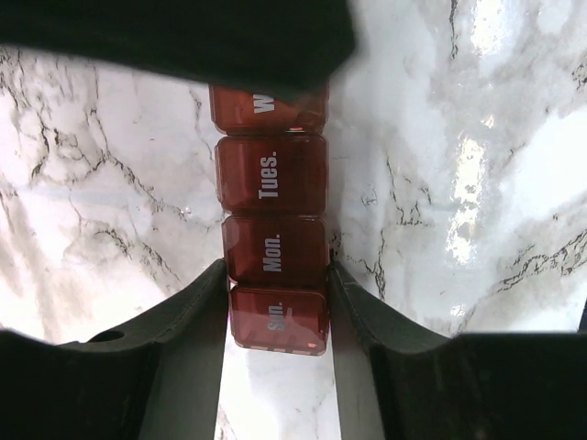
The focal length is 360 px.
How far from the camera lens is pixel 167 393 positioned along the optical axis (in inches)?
2.94

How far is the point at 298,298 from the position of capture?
131 millimetres

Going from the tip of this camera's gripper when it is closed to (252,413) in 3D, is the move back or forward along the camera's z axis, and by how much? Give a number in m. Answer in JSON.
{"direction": "forward", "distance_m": 0.039}

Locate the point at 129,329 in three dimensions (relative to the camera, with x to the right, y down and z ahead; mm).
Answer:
(-37, 23, 79)

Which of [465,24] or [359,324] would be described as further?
[465,24]

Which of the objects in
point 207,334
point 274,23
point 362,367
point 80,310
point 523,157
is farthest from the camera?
point 80,310

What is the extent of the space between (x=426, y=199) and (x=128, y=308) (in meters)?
0.153

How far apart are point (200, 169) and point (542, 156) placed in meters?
0.132

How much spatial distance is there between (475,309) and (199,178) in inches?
5.07

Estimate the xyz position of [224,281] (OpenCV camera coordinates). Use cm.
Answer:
(-2.6, 2.1, 13.0)

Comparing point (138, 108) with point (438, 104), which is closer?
point (438, 104)

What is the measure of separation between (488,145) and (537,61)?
30 mm

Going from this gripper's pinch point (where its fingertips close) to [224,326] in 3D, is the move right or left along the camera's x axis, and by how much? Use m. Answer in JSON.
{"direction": "left", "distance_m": 0.019}

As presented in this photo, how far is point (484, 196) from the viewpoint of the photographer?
13.4 cm

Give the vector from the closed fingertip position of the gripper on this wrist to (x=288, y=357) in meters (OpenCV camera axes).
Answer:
(0.003, 0.045, 0.024)

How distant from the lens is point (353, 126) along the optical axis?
0.136 m

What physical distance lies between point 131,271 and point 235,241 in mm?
75

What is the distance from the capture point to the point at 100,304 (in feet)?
0.613

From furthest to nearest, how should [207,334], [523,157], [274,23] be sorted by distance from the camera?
[523,157]
[207,334]
[274,23]

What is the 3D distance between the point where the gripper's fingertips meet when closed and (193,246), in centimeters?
4.5

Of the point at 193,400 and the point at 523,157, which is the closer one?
the point at 193,400

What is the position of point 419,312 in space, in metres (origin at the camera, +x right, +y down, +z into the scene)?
(0.053, 0.037, 0.153)

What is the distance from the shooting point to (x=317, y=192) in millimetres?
122

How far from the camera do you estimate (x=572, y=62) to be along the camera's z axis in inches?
4.61

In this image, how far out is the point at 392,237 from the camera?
14.6cm

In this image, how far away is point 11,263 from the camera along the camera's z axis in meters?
0.191

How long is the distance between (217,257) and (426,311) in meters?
0.095
